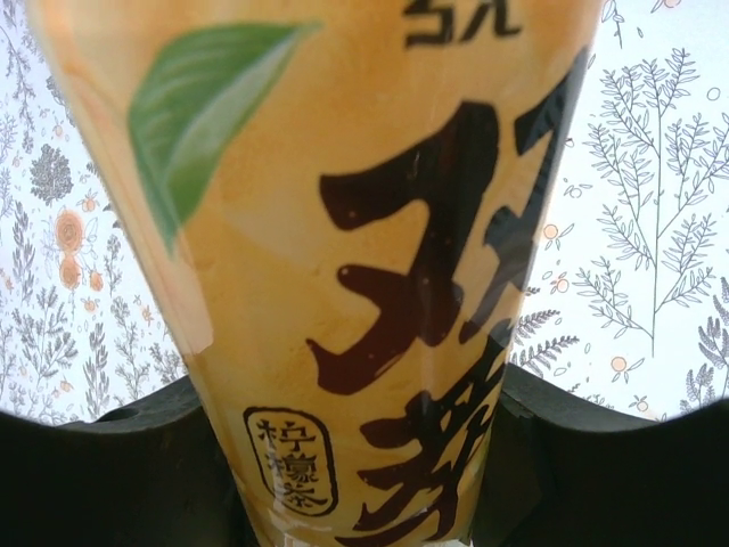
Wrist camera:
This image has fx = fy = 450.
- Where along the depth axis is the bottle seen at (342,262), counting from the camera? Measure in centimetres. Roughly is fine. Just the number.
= 5
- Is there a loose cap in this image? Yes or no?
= no
